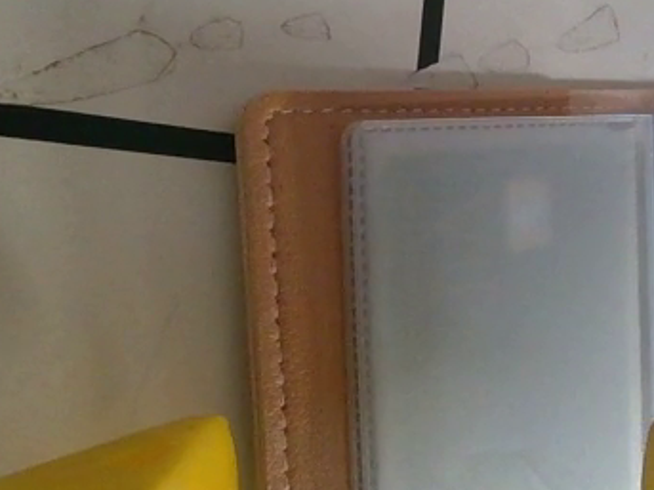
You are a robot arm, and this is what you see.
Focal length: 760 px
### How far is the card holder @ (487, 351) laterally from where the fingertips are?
8 millimetres to the right

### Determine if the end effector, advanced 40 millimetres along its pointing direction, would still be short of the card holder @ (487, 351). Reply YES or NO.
NO

